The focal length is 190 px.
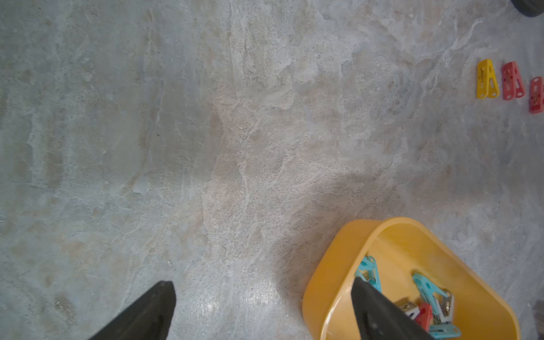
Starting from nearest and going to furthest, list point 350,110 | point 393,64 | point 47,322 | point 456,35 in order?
point 47,322
point 350,110
point 393,64
point 456,35

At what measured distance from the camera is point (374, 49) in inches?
10.72

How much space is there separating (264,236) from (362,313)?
5.60 inches

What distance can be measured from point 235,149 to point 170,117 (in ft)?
0.238

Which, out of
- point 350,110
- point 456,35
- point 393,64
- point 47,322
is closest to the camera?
point 47,322

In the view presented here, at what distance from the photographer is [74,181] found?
0.172 metres

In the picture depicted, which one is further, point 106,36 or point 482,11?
point 482,11

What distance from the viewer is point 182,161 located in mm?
198

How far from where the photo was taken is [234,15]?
22.3cm

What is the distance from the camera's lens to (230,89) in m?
0.217

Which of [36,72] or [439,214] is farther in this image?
[439,214]

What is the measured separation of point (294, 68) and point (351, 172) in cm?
14.0

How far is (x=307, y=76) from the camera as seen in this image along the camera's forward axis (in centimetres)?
24.3

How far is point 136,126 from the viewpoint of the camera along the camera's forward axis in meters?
0.189

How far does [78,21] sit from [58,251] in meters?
0.202

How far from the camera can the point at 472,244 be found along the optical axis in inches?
11.87

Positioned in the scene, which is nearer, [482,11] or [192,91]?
[192,91]

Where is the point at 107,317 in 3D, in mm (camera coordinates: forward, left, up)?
(171, 154, -130)

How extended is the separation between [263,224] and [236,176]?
0.058 meters

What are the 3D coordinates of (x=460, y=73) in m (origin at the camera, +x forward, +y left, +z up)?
(0.312, -0.286, 0.138)

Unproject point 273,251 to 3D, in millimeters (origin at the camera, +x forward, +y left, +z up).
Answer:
(217, -1, -87)

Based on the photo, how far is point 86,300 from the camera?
0.168 meters

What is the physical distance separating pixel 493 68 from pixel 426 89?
0.128m
